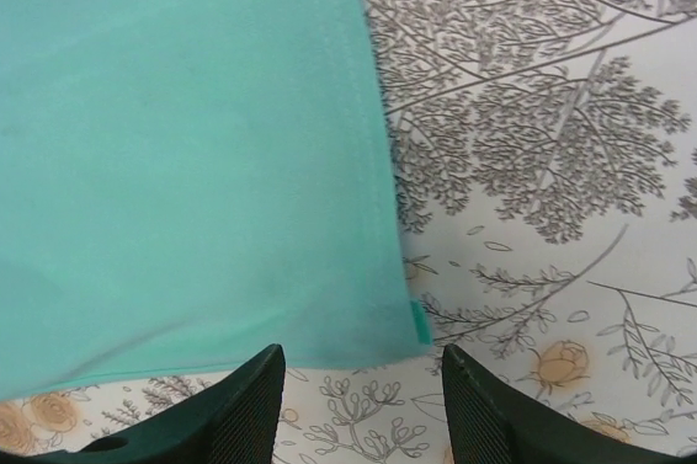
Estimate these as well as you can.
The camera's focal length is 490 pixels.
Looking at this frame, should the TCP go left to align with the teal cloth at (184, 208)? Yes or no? yes
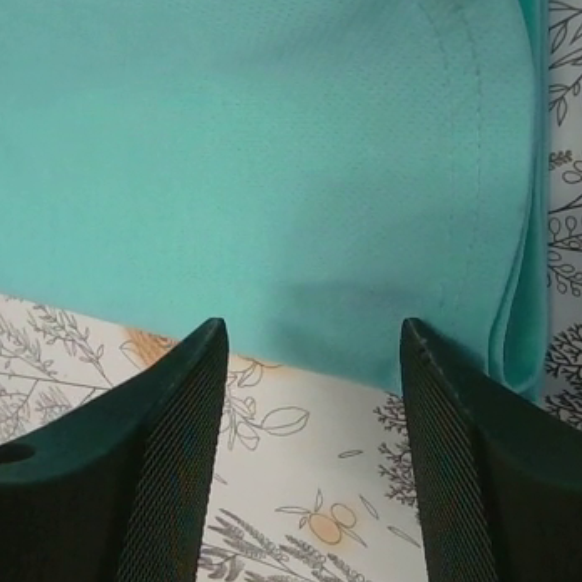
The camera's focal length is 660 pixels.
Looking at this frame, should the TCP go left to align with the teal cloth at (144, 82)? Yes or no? yes
